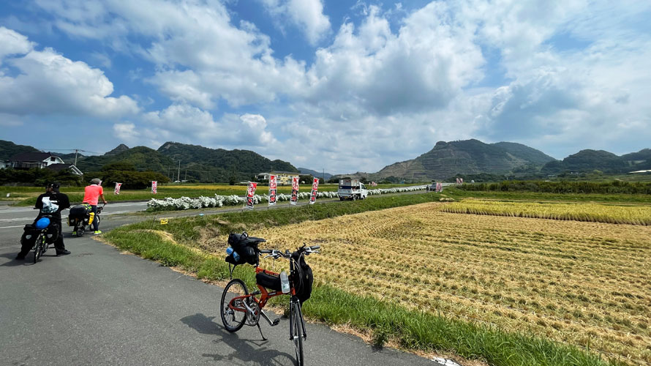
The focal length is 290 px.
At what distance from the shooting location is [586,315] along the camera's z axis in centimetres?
540

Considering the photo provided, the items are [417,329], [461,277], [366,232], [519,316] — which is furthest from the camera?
[366,232]

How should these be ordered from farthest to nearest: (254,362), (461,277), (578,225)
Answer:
(578,225)
(461,277)
(254,362)

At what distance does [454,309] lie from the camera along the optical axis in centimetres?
536

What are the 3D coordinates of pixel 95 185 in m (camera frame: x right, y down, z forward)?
(-7.96, 0.09, 10.04)

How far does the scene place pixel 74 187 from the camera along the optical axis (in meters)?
36.7

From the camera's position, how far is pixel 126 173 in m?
44.4

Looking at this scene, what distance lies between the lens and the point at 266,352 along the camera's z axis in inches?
126

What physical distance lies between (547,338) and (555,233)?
13.6 m

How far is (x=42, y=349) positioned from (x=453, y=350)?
4408 millimetres

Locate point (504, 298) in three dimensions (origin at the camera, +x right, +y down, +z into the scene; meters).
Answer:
(3.82, 2.46, 6.20)

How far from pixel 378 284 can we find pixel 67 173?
2148 inches

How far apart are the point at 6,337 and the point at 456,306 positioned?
6539 mm

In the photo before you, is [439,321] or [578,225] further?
[578,225]

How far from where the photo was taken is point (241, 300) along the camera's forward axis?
3592mm

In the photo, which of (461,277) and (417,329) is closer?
(417,329)

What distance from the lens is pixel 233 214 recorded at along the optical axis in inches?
631

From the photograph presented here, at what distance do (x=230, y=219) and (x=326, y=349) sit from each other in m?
13.0

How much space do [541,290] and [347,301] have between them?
505cm

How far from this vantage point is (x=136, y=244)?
8.35 m

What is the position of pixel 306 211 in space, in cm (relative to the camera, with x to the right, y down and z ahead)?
(-136, 197, 2031)

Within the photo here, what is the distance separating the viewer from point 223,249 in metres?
10.7

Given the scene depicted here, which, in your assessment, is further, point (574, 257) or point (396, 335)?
point (574, 257)
